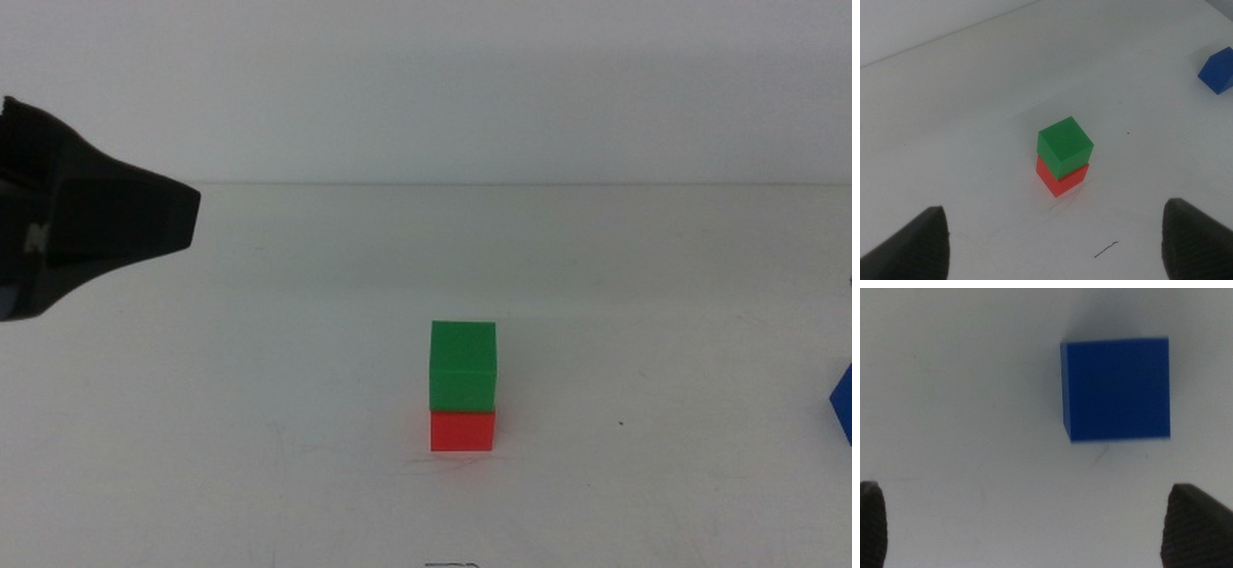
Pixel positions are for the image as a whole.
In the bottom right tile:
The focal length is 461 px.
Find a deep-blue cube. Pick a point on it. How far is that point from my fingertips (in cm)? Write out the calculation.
Where the fingertips would meet: at (1021, 519), depth ≈ 11.9 cm
Deep-blue cube: at (1116, 387), depth ≈ 23.0 cm
Ahead = object depth − fingertip depth = 23.0 − 11.9 = 11.1 cm
Right of the fingertips ≈ 5.4 cm
Down from the fingertips ≈ -3.6 cm
Straight-line distance = √(ahead² + right² + down²) = √(11.1² + 5.4² + (-3.6)²) = 12.9 cm
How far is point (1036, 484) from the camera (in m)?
0.29
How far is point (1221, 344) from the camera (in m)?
0.28
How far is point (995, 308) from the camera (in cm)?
28.0
